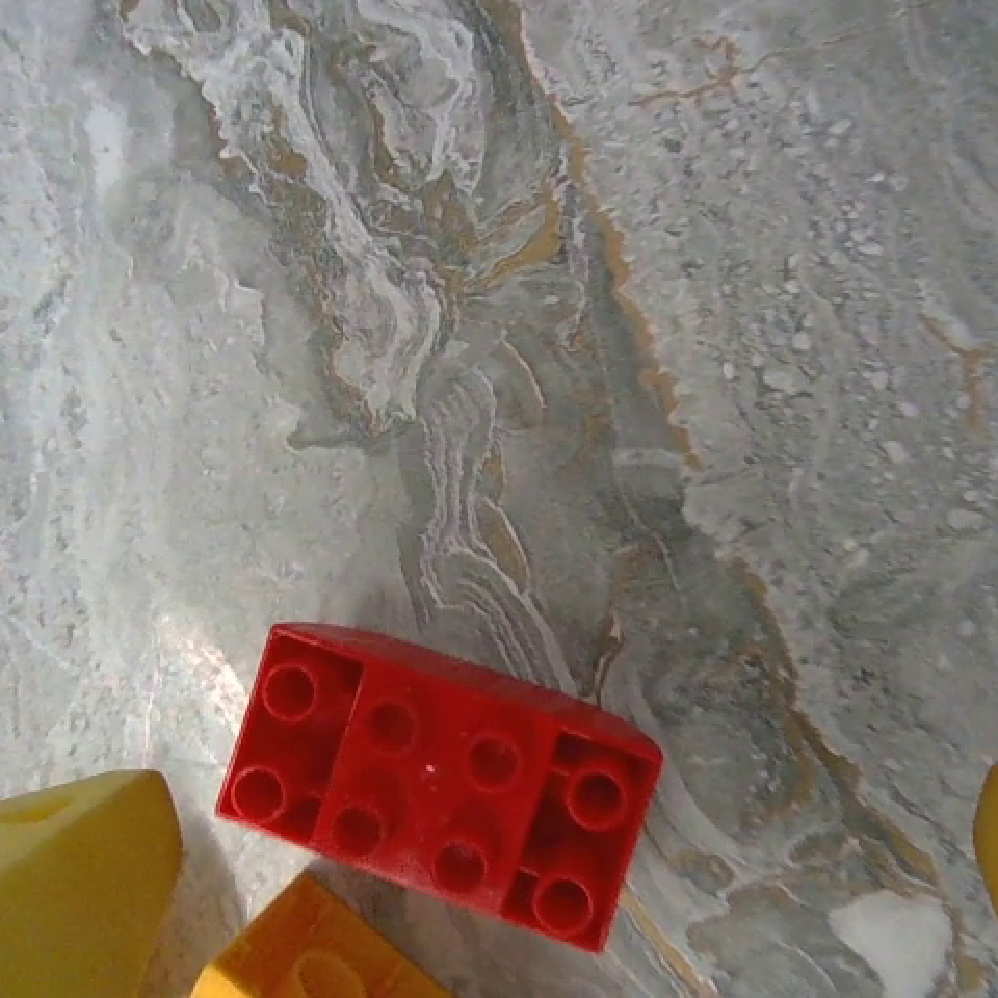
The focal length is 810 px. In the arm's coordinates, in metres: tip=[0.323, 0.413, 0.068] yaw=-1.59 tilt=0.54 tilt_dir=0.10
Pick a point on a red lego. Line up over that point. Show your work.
Red lego: pixel (473, 784)
Where the gripper would land: (591, 756)
Gap right in the image: about -0.017 m
Gap up in the image: about -0.003 m
Image right, in the arm's axes = (cos(yaw), sin(yaw)) = (cos(-1.59), sin(-1.59)) = (-0.019, -1.000)
Image up, in the arm's axes = (-sin(yaw), cos(yaw)) = (1.000, -0.019)
Move = gap right * image right + gap up * image up = -0.017 * (-0.019, -1.000) + (-0.003) * (1.000, -0.019) = (-0.003, 0.017) m
Goal = tip + move = (0.323, 0.413) + (-0.003, 0.017) = (0.320, 0.430) m
Length of the move = sqrt((-0.003)^2 + 0.017^2) = 0.017 m
Lined up to begin with (within 0.02 m)? 0.017 < 0.02, so yes
